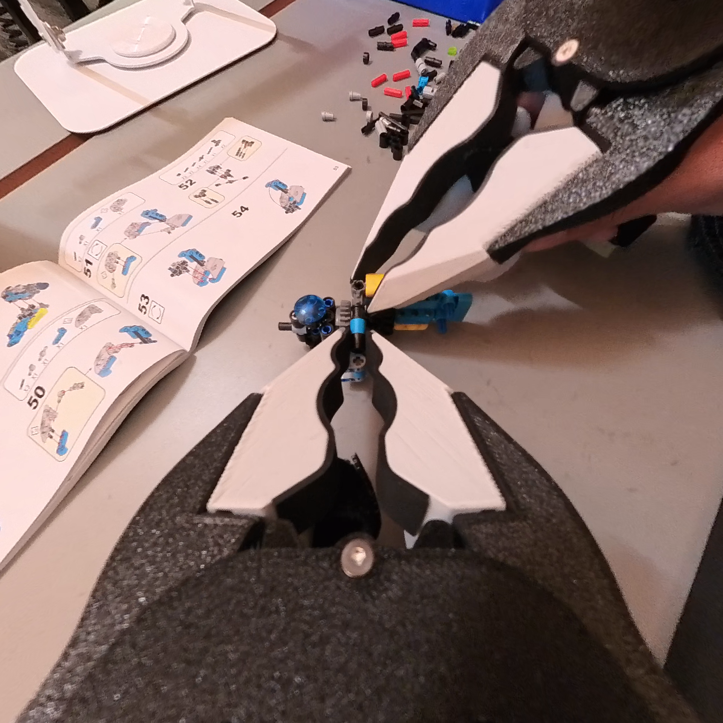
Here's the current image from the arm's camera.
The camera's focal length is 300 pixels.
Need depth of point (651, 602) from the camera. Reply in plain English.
It's roughly 14 centimetres from the lens.
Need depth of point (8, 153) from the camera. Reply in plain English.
It's roughly 26 centimetres from the lens.
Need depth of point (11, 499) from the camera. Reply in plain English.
It's roughly 16 centimetres from the lens.
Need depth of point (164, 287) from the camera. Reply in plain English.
It's roughly 19 centimetres from the lens.
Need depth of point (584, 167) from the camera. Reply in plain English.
It's roughly 9 centimetres from the lens.
